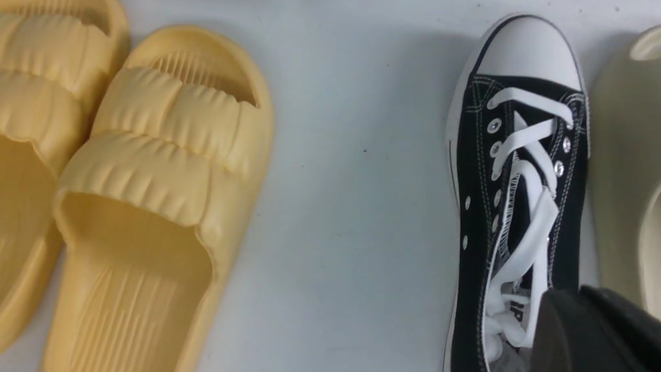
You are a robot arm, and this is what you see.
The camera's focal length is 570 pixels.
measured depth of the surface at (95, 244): 347 millimeters
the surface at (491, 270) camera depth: 302 millimeters
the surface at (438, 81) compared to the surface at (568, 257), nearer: The surface at (568, 257)
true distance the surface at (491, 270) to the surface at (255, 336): 150 millimeters
